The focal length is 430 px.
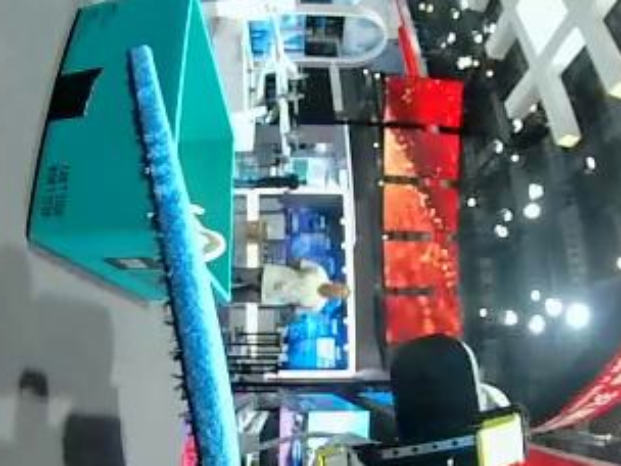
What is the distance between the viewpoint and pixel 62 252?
379 millimetres

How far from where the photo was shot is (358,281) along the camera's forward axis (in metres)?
6.510

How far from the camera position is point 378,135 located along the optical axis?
699.8 centimetres

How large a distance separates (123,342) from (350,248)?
6078 millimetres

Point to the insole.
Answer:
(197, 426)

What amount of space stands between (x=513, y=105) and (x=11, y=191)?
6.612 metres

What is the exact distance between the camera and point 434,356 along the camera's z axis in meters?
0.304

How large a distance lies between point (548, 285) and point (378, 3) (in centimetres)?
470.4

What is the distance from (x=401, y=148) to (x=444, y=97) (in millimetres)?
1352

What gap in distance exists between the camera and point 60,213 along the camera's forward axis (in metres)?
0.339

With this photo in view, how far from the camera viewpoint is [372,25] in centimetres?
586.8

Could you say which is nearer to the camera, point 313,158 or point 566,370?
point 566,370

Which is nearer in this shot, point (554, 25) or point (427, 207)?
point (554, 25)

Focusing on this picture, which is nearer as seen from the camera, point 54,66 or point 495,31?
point 54,66

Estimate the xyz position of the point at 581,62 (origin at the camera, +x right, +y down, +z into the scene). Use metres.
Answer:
(3.652, -2.476, 4.677)

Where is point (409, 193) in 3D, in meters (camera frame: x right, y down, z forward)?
(1.595, -0.677, 6.875)

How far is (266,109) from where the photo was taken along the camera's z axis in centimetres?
610.8

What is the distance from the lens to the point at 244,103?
17.457 feet
